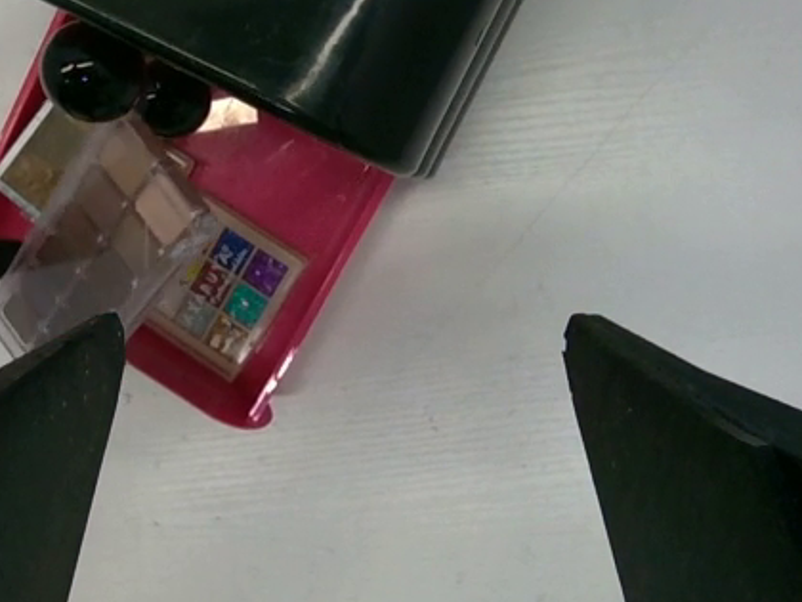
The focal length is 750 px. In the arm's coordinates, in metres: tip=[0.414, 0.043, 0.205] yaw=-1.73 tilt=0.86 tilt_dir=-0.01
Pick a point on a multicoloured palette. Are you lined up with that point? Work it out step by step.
Multicoloured palette: at (222, 299)
Where the gripper would land if lowered vertically: (418, 267)
Offset right in the picture ≈ -0.093 m
Offset up in the picture ≈ -0.014 m
Picture right, in the arm's axes = (cos(yaw), sin(yaw)) = (cos(-1.73), sin(-1.73)) = (-0.159, -0.987)
Picture up, in the arm's axes = (-sin(yaw), cos(yaw)) = (0.987, -0.159)
Move = offset right * picture right + offset up * picture up = -0.093 * (-0.159, -0.987) + (-0.014) * (0.987, -0.159) = (0.001, 0.094) m
New position = tip + move = (0.414, 0.043) + (0.001, 0.094) = (0.415, 0.137) m
Distance to move = sqrt(0.001^2 + 0.094^2) = 0.094 m
Lined up (within 0.02 m)? 0.094 >= 0.02, so no
